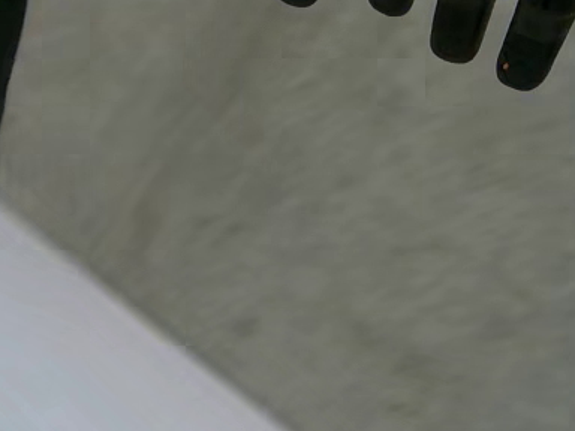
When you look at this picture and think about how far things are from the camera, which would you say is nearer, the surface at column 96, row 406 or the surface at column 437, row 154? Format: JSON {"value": "surface at column 96, row 406"}
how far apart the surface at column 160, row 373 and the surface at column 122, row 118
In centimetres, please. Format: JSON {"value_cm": 31.7}
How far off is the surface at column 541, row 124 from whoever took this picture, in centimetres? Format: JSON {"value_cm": 64.2}
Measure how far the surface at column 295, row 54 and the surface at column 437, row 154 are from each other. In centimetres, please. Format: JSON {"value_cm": 20.1}
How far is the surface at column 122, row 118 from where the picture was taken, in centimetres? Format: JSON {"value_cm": 73.8}
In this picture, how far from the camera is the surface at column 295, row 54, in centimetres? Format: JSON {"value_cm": 69.1}
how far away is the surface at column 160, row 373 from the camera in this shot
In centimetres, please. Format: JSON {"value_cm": 64.6}
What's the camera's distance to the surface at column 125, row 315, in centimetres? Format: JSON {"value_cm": 71.9}
